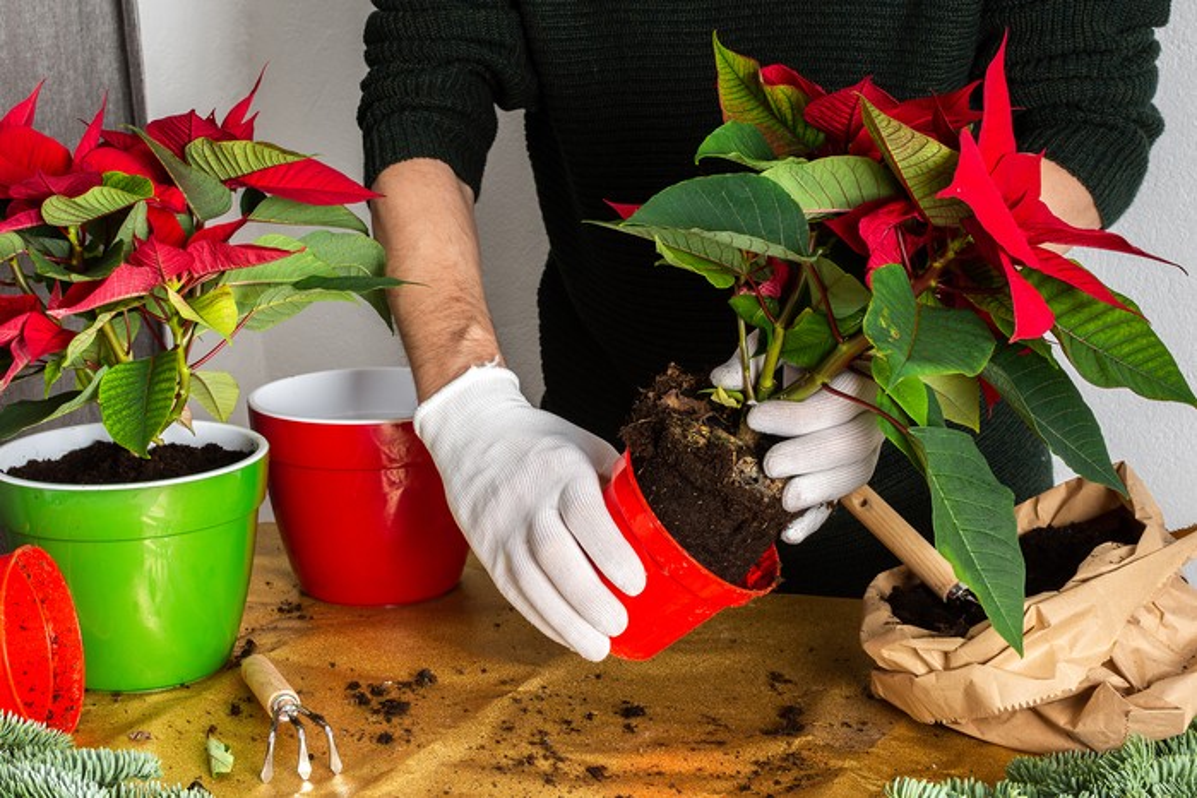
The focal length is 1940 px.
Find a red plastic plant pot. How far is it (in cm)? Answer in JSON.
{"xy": [357, 488], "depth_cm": 118.8}
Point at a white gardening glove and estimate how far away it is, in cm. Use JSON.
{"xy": [531, 507], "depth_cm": 109.9}
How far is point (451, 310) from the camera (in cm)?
123.1
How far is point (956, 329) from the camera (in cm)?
91.6
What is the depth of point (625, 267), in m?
1.384
